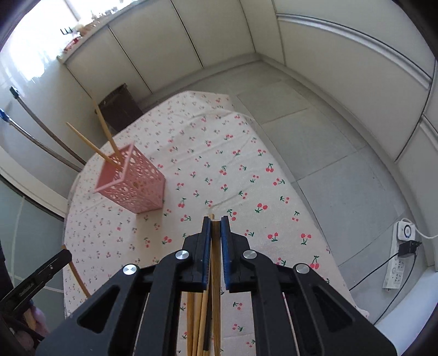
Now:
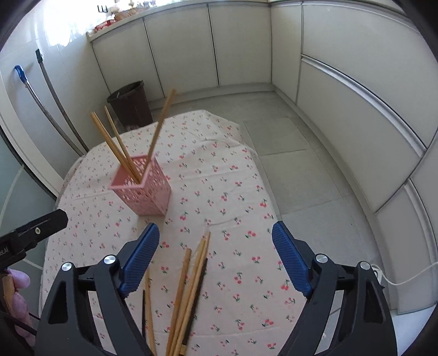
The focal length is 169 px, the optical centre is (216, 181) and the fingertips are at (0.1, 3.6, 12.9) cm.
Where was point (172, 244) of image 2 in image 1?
[174, 238]
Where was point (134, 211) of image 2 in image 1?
[131, 211]
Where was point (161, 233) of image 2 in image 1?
[161, 227]
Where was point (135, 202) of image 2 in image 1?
[125, 199]
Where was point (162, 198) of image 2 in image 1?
[155, 189]
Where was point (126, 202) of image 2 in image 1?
[118, 203]
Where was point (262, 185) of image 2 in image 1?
[264, 149]
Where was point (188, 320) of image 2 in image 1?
[205, 322]
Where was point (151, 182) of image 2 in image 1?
[134, 174]
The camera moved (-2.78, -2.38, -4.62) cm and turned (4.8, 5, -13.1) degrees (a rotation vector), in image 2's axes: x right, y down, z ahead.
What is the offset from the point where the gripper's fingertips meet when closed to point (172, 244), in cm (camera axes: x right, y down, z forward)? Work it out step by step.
Same point in image 1: (174, 238)
Lens distortion: small
Corrected for the turn = (174, 238) rotated by (-4.8, -5, 13.1) degrees = (142, 243)
Disparity in x = 142 - 172 = -30 px
Pixels from centre = 142 - 216 = -74 px
Depth = (focal length * move right - pixels from centre * move ahead) / disparity = (169 * (-2.78) - (-74) * (-4.62)) / (-30) = (-469.82 - 341.88) / (-30) = -811.7 / (-30) = 27.1 cm
Right of the camera ~ -7.6 cm
Down from the camera ~ 11.0 cm
From the fingertips = (right, down, depth) - fingertips = (-7.6, 11.0, 27.1) - (0.1, 3.6, 12.9) = (-7.7, 7.4, 14.2) cm
Between the fingers? no
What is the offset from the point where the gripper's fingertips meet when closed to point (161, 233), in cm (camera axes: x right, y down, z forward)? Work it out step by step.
Same point in image 1: (161, 227)
Lens distortion: small
Corrected for the turn = (161, 227) rotated by (-4.8, -5, 13.1) degrees = (131, 228)
Disparity in x = 131 - 161 = -30 px
Pixels from centre = 131 - 216 = -85 px
Depth = (focal length * move right - pixels from centre * move ahead) / disparity = (169 * (-2.78) - (-85) * (-4.62)) / (-30) = (-469.82 - 392.7) / (-30) = -862.52 / (-30) = 28.8 cm
Right of the camera ~ -9.9 cm
Down from the camera ~ 9.6 cm
From the fingertips = (right, down, depth) - fingertips = (-9.9, 9.6, 28.8) - (0.1, 3.6, 12.9) = (-10.0, 6.0, 15.9) cm
Between the fingers? no
